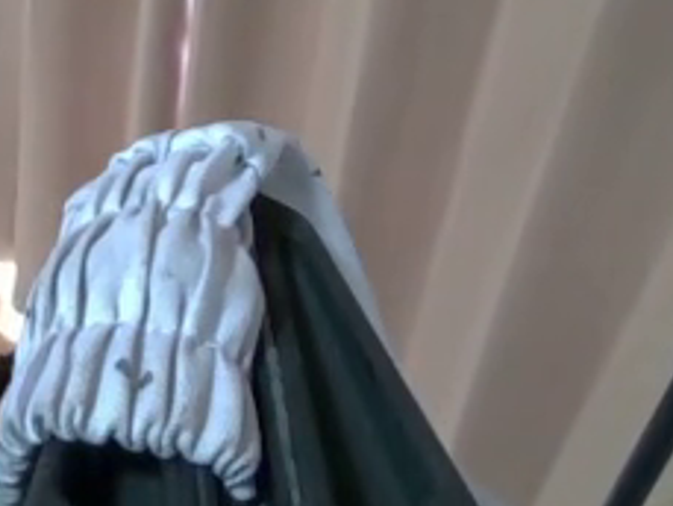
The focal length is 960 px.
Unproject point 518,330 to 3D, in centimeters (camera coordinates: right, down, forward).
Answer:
(16.6, 7.5, 96.3)

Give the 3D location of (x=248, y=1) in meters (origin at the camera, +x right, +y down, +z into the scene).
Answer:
(-0.083, -0.232, 0.886)

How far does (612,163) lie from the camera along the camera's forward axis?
0.834 meters

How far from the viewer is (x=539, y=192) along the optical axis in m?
0.876

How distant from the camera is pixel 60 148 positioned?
1081 millimetres

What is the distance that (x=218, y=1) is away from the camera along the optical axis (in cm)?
90.8

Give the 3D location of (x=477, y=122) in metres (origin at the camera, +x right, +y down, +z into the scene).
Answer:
(0.115, -0.111, 0.860)

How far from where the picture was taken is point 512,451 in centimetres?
104.3

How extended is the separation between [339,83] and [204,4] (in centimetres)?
15.5

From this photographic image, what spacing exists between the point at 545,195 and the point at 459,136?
0.088 metres

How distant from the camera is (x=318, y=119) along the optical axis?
0.941 meters

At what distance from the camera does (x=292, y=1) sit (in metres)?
0.873

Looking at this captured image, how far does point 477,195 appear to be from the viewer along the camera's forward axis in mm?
902

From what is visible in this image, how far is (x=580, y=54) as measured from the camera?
2.636 feet
